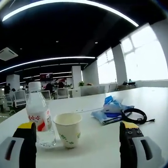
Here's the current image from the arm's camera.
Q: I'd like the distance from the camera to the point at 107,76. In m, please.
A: It's about 4.164 m away.
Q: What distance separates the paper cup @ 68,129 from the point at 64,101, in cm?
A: Looks like 72.1 cm.
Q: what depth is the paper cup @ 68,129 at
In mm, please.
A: Estimated at 129 mm.
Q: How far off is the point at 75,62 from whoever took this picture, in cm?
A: Depth: 563.4 cm.
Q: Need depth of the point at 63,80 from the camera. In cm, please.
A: Around 560.1 cm.
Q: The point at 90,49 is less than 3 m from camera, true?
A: no
